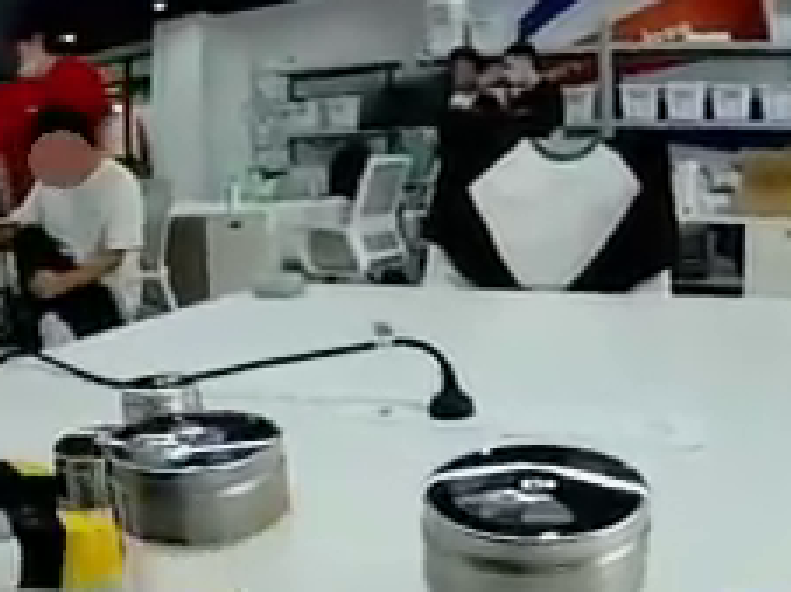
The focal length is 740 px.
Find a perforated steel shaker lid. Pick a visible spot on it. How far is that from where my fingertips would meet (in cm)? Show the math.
Where the fingertips would meet: pixel (541, 581), depth ≈ 12.8 cm
Perforated steel shaker lid: pixel (537, 527), depth ≈ 14.8 cm
Forward = object depth - fingertip depth = 14.8 - 12.8 = 2.0 cm
Right of the fingertips ≈ 0.1 cm
Down from the fingertips ≈ -0.4 cm
Straight-line distance = √(forward² + right² + down²) = √(2.0² + 0.1² + (-0.4)²) = 2.0 cm
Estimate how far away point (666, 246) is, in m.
1.261
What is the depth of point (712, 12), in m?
4.781
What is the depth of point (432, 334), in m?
0.875
